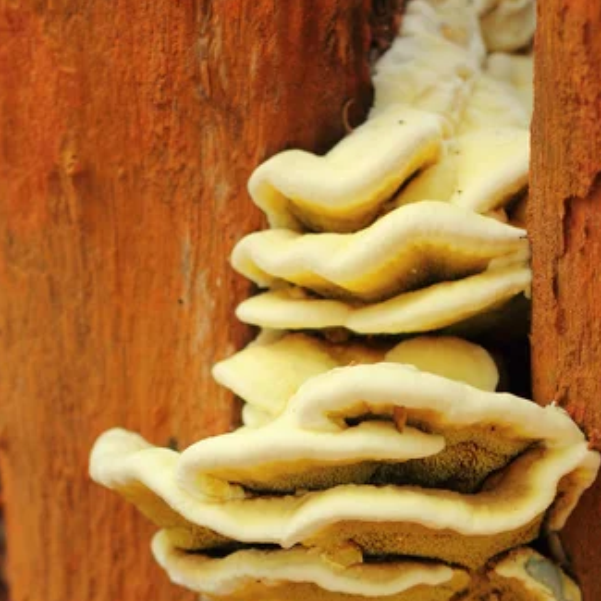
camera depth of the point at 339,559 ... 25.1 cm
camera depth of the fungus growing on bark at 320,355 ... 26.7 cm
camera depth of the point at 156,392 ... 31.3 cm
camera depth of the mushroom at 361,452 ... 23.0 cm
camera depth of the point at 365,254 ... 24.6 cm
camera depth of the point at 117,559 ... 33.4 cm
